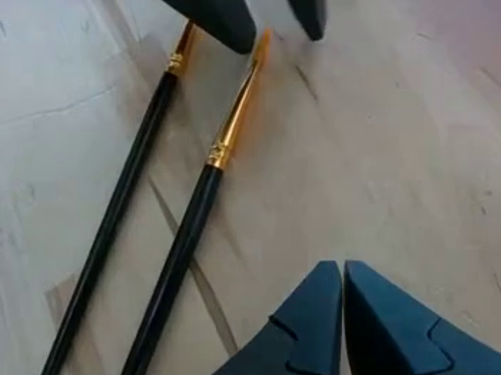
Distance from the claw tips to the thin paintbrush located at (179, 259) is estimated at 0.049 m.
